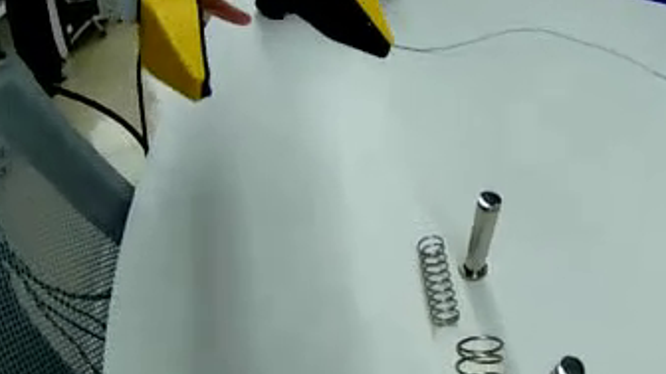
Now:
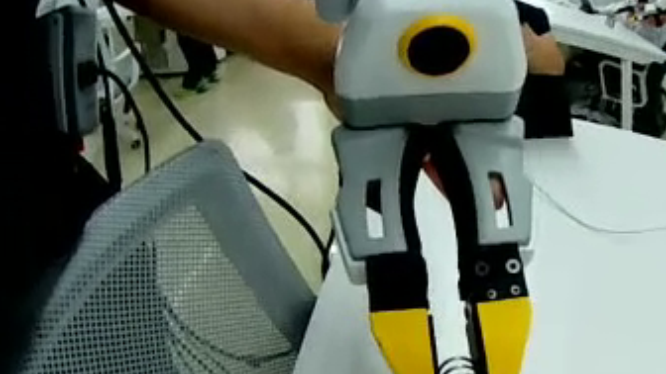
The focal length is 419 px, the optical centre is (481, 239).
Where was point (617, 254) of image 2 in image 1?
[451, 67]
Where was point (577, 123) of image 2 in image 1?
out of view
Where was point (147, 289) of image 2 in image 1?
out of view
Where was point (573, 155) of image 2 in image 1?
out of view
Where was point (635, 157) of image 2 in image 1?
out of view
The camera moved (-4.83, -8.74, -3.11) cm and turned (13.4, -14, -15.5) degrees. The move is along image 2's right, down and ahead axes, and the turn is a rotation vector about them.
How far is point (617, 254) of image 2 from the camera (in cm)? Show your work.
Match in image 1: (451, 67)
Lens distortion: too large to triangulate
Depth ~ 46.7 cm
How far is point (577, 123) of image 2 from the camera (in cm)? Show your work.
Match in image 1: out of view, so can't triangulate
Depth ~ 77.3 cm
